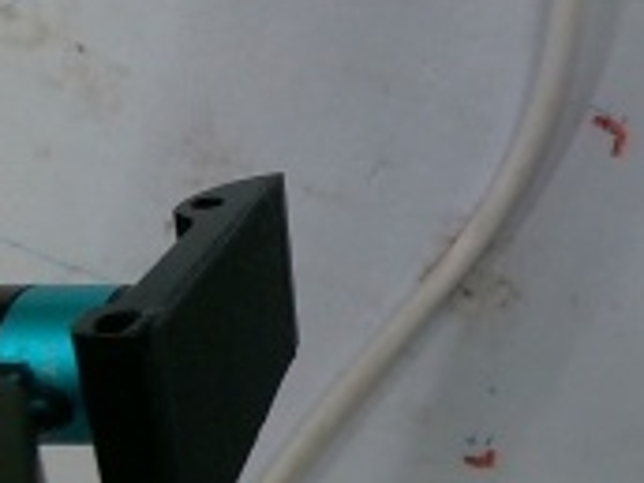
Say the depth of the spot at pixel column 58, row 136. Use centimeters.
23.9cm from the camera.

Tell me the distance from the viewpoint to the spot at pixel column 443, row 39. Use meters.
0.200m or so.

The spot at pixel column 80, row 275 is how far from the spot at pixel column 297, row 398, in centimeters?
Just about 7.0cm.

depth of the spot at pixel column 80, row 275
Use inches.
I'd say 9.8in.

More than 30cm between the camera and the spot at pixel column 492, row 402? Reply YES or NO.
NO

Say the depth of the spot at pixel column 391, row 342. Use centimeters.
The camera is 22.2cm from the spot at pixel column 391, row 342.

